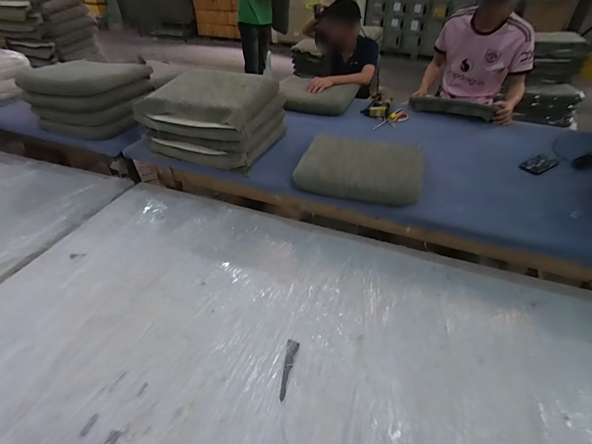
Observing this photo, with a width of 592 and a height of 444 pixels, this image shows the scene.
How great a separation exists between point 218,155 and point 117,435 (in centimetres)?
91.8

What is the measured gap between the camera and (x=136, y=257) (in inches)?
46.21

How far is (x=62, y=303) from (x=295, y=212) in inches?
32.44

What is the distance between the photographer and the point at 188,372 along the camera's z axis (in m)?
0.880

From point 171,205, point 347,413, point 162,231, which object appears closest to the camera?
point 347,413

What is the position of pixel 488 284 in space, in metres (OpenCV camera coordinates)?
(0.612, 0.197, 1.113)

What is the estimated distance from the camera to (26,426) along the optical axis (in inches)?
31.04

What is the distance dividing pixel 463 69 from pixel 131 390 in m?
2.113

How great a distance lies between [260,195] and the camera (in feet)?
4.599

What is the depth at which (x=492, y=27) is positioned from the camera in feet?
5.740

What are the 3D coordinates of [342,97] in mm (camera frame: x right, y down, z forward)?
(237, -631, 1774)

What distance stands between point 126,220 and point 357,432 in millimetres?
1081

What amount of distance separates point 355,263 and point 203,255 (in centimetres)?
51.0

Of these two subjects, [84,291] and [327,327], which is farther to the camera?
[84,291]

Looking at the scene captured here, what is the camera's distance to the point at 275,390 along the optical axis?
0.834m

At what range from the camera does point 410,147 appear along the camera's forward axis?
1.334 metres

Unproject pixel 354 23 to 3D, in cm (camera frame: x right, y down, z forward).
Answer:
(34.7, -117.7, 207.4)

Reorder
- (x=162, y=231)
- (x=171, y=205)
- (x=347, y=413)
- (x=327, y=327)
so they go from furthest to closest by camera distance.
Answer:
1. (x=171, y=205)
2. (x=162, y=231)
3. (x=327, y=327)
4. (x=347, y=413)

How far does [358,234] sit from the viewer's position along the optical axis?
1328mm

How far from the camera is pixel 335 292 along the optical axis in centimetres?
106.0

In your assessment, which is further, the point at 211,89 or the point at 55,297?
the point at 211,89

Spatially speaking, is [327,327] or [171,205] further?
[171,205]

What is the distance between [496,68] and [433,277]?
4.772 feet
